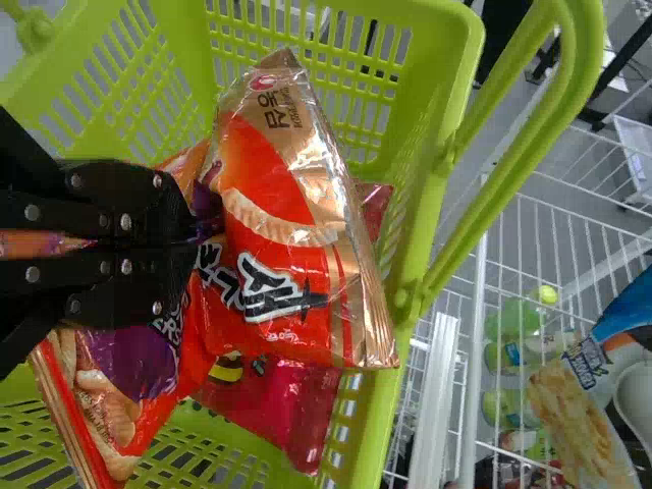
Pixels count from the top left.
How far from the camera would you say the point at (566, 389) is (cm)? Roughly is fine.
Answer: 36
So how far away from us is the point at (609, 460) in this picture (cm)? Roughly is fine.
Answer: 31
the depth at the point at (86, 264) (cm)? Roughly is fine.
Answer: 11
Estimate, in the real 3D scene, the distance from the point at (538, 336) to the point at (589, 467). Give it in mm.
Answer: 359
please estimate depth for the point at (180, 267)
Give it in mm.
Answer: 156
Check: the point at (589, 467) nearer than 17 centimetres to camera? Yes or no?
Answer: No
